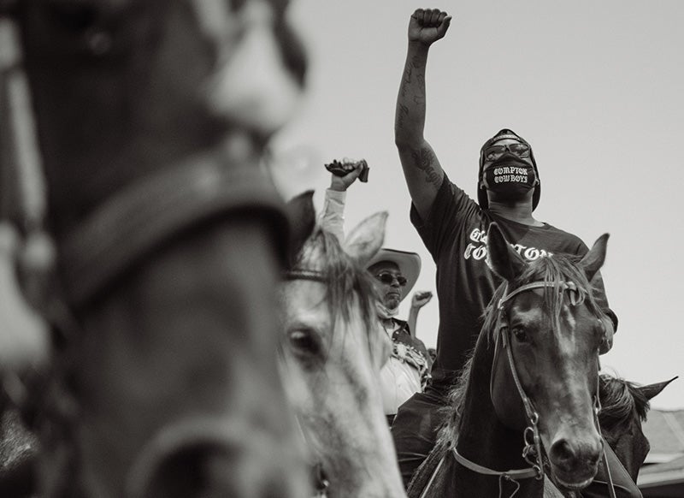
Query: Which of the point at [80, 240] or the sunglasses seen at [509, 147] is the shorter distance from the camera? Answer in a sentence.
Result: It's the point at [80, 240].
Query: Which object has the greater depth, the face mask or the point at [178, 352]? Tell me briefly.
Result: the face mask
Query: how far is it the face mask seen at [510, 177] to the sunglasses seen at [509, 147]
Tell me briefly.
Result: Approximately 0.11m.
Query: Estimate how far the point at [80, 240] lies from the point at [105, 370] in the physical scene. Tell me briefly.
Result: Around 0.19m, point to point.
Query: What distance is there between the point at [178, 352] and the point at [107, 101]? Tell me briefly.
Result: Straight line: 0.38m.
